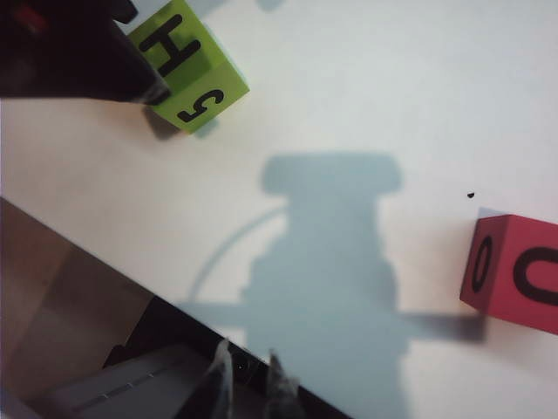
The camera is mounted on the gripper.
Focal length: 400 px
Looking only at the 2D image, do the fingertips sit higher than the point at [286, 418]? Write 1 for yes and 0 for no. 1
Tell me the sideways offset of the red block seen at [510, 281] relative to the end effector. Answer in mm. right: 114 mm
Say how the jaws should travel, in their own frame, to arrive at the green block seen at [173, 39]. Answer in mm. left: 58 mm, up: 45 mm, forward: 181 mm
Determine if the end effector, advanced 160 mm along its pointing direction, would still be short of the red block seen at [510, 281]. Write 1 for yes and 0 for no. 0
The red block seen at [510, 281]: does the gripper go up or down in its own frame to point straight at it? down
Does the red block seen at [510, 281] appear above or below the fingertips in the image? above
